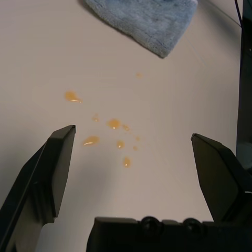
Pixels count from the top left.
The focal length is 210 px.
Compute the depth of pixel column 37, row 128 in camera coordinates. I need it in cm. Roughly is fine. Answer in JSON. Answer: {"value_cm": 21}
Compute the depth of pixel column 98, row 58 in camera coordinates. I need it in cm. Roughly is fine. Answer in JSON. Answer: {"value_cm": 27}
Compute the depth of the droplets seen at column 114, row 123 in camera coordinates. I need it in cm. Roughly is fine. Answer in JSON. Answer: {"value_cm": 24}
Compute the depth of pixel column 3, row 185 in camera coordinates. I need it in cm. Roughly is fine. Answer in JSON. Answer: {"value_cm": 18}
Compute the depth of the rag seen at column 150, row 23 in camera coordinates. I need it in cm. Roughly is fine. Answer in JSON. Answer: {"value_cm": 32}
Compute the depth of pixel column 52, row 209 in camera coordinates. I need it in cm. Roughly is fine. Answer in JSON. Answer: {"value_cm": 8}
